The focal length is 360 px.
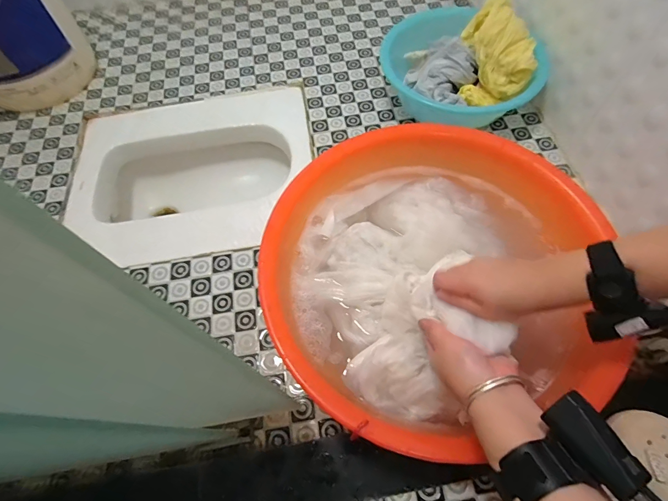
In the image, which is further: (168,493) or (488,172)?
(488,172)

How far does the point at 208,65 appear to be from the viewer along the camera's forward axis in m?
0.90

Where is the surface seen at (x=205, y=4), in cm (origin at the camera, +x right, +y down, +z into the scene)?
(-35.2, -67.4, 99.2)

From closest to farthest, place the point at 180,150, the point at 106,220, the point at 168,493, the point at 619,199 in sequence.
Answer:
1. the point at 168,493
2. the point at 619,199
3. the point at 106,220
4. the point at 180,150

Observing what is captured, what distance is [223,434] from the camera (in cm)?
49.9

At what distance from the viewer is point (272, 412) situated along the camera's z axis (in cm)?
52.2

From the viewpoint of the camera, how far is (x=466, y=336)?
39.4cm

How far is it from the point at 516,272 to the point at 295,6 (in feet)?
3.11

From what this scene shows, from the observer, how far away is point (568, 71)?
67.3cm

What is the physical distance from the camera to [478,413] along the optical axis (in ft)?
1.07

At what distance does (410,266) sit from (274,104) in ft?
1.73

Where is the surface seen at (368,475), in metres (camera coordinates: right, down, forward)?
(0.045, 0.294, 0.474)

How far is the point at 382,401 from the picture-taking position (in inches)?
17.98

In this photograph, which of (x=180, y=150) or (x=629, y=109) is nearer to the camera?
(x=629, y=109)

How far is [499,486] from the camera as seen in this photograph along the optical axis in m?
0.29

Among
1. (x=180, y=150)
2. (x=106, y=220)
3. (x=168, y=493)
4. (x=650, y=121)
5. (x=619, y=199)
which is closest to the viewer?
(x=168, y=493)

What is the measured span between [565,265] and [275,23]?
92.7 centimetres

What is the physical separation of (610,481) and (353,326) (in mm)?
305

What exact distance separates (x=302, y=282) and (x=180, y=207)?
20.49 inches

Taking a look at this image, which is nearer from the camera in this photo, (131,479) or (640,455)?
(640,455)

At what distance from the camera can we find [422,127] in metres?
0.60

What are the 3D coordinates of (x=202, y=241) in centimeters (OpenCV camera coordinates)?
(-25.2, -1.6, 69.4)

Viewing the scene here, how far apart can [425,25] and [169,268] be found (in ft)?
2.36
